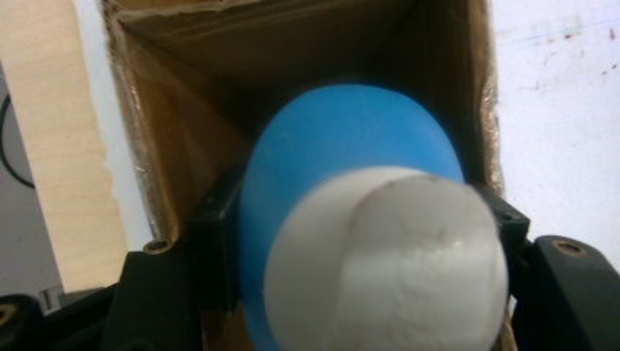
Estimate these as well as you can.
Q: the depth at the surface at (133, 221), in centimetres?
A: 27.1 centimetres
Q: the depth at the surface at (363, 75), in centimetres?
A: 21.5 centimetres
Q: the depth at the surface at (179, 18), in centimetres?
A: 8.7 centimetres
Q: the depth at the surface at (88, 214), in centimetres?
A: 28.2 centimetres
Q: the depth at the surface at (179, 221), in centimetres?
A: 8.4 centimetres
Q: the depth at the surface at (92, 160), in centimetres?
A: 27.5 centimetres
